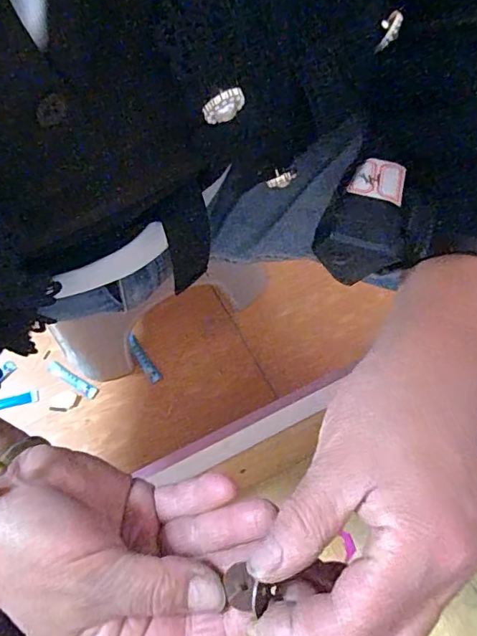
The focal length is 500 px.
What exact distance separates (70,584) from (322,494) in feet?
0.324

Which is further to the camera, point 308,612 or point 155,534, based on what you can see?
point 155,534

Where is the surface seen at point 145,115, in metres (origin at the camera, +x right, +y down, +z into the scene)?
(-0.065, -0.142, 0.340)

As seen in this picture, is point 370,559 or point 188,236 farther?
point 188,236

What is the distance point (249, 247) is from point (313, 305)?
12.84 inches

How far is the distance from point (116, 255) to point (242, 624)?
0.705 ft

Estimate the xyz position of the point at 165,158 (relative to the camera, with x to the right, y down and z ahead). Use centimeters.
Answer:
(-5.2, -11.4, 34.8)

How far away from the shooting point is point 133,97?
1.106 feet

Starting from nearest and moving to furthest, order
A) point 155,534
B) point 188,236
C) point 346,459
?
point 346,459 → point 155,534 → point 188,236

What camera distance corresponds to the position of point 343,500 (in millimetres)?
183

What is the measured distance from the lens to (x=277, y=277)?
0.728 meters

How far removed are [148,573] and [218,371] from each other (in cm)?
50.3

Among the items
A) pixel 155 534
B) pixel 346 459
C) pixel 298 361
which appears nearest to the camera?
pixel 346 459

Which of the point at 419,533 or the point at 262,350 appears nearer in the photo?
the point at 419,533

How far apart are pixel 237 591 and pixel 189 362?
1.656ft

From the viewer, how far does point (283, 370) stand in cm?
69.2

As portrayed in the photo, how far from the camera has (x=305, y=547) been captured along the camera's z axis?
0.598 feet

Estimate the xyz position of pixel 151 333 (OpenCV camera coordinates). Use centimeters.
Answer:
(-12.3, 2.1, 69.9)

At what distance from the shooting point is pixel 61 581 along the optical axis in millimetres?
186

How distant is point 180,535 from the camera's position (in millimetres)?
222

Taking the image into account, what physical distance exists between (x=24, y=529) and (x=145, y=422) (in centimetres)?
48.1

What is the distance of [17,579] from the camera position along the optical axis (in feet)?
0.616

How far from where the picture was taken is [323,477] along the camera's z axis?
0.187 meters
